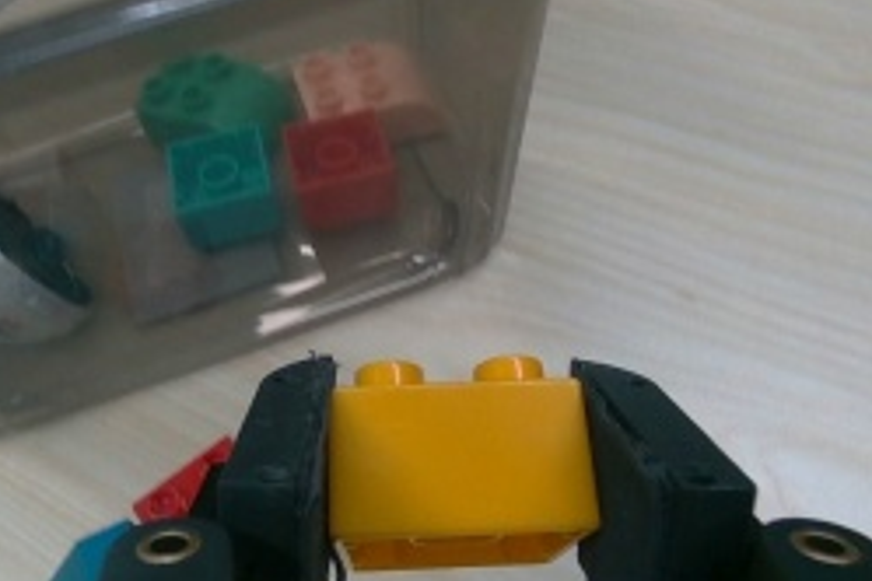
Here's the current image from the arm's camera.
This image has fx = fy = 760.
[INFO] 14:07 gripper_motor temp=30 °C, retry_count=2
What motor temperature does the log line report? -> 30 °C
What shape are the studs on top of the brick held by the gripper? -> They are short, round cylinders.
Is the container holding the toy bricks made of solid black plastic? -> No, it's see-through.
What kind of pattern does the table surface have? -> Pale wood grain
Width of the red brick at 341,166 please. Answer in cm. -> 2.5 cm
